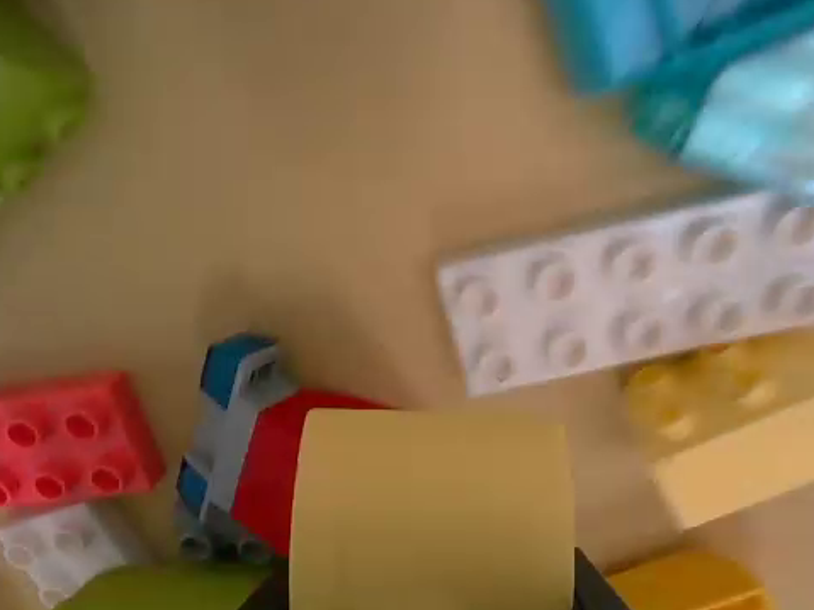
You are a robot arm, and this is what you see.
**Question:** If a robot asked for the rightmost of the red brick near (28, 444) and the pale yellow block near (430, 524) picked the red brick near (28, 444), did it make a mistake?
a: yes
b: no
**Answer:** a

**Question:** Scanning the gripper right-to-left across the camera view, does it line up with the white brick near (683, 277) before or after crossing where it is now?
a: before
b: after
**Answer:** a

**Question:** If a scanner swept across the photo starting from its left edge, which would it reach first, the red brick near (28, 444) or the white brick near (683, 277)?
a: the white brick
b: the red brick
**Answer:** b

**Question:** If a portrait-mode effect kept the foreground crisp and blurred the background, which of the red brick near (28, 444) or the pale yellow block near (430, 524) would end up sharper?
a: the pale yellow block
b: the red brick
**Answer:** a

